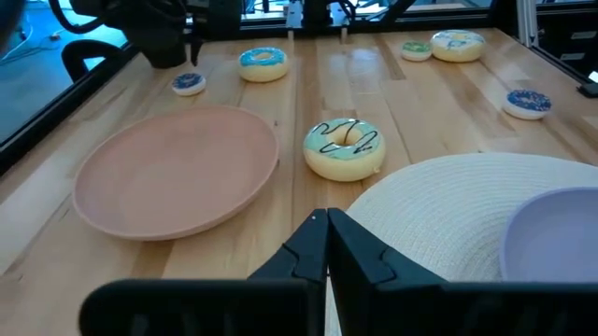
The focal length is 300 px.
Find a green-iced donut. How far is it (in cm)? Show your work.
Location: (345, 148)
Edge pixels: (303, 149), (386, 149)
Size in pixels = 386 − 303 = 83 px
True size ≈ 8.2 cm
Depth = focal length × true size / size in pixels = 300 × 8.2 / 83 = 29.6 cm
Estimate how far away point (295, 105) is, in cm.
42.2
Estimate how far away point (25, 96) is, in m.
2.279
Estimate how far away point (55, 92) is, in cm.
229.3
